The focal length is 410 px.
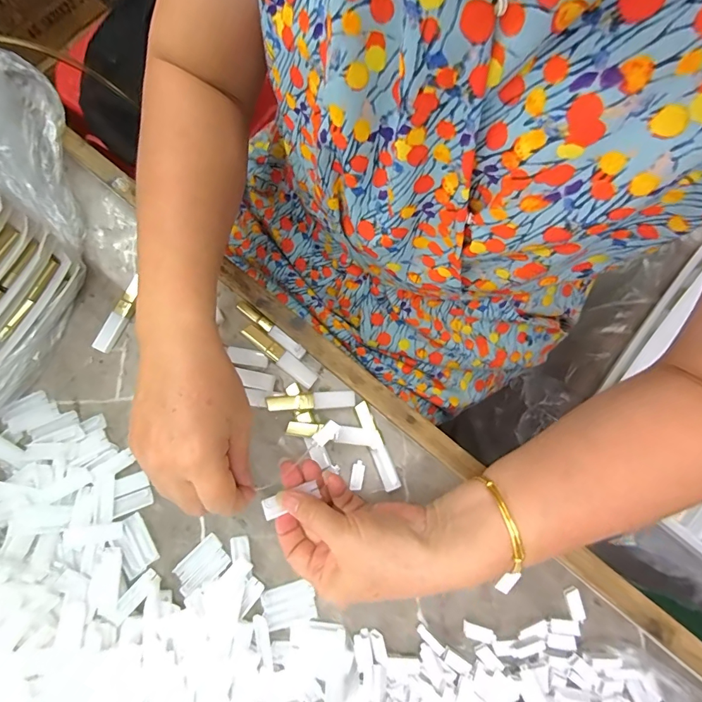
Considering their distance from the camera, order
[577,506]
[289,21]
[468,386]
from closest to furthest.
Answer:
[289,21] → [577,506] → [468,386]

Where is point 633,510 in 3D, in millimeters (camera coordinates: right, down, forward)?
(160, 90, 245)

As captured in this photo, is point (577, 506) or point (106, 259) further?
point (106, 259)

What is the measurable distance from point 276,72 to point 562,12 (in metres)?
0.175

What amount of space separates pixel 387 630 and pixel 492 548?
0.149m

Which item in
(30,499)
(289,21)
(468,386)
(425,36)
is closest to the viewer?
(425,36)

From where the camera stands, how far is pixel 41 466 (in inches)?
13.11

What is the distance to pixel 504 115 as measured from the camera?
0.195m

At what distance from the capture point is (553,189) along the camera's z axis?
204mm

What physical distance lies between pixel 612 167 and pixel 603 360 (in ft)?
1.517

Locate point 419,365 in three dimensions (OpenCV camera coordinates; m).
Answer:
(0.071, 0.014, 0.434)

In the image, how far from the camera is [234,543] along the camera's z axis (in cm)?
33.9

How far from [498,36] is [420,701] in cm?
41.2

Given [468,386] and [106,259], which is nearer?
[106,259]

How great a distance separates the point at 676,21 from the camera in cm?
14.4

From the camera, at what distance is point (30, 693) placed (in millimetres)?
278

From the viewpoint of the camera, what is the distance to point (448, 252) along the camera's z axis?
271 mm

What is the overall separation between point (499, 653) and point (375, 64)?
1.356 ft

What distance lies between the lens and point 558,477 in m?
0.258

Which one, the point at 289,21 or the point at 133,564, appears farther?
the point at 133,564

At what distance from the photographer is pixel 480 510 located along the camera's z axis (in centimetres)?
26.4

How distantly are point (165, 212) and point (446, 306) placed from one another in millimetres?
258

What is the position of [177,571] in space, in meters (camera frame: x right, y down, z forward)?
(-0.141, 0.177, 0.332)
